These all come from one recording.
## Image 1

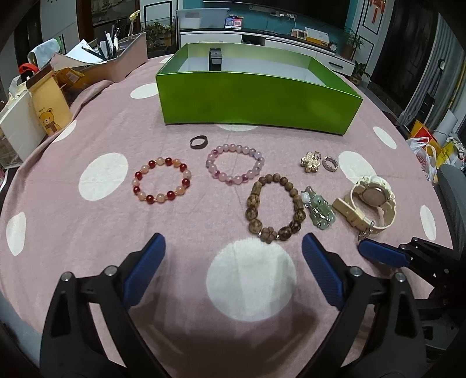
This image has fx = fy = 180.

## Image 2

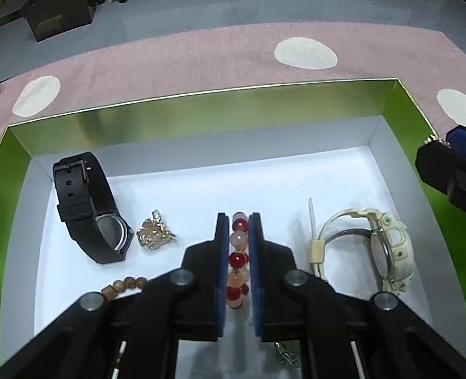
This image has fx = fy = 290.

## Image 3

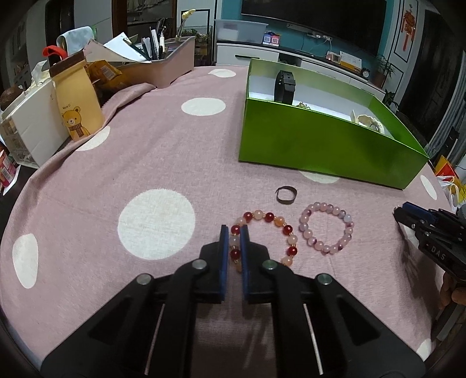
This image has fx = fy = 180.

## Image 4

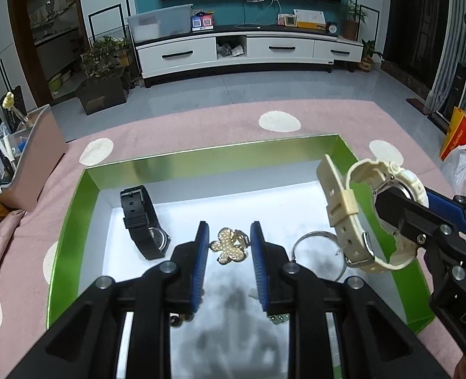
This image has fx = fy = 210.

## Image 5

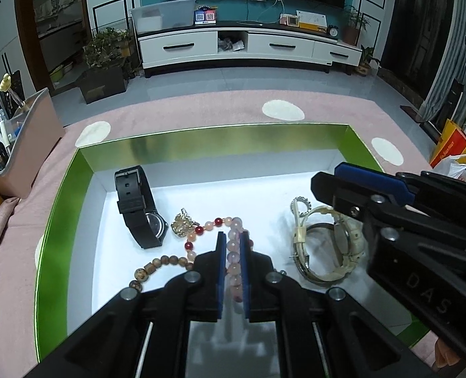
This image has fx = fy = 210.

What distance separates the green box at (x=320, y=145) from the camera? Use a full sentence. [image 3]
The green box at (x=320, y=145) sits 16.1 cm from the camera.
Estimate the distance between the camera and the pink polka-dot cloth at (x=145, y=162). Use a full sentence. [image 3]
Looking through the camera, the pink polka-dot cloth at (x=145, y=162) is about 18.3 cm away.
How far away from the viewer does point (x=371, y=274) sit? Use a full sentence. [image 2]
In camera coordinates, point (x=371, y=274) has a depth of 17.2 cm.
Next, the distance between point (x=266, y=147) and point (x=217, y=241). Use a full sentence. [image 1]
A straight line from point (x=266, y=147) to point (x=217, y=241) would be 12.6 cm long.
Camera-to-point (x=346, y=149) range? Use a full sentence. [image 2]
Point (x=346, y=149) is at a depth of 22.2 cm.
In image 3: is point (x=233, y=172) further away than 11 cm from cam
yes
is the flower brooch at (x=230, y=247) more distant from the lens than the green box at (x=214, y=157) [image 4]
no
